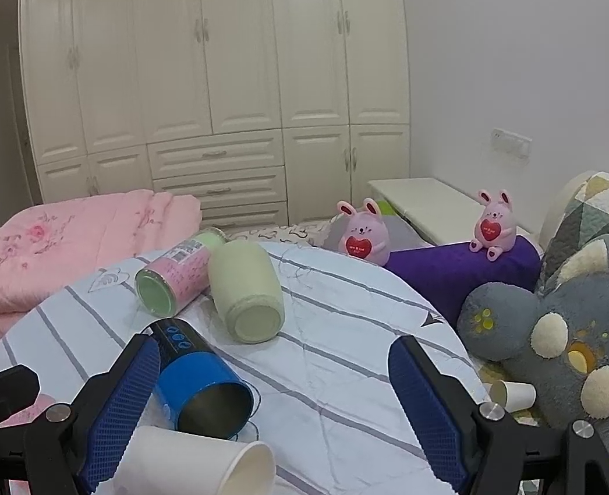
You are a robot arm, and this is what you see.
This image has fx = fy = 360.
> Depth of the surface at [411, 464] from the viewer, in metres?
Somewhere near 0.22 m.
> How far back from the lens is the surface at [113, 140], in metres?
Its depth is about 1.81 m.
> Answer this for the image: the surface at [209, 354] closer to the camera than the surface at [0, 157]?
yes
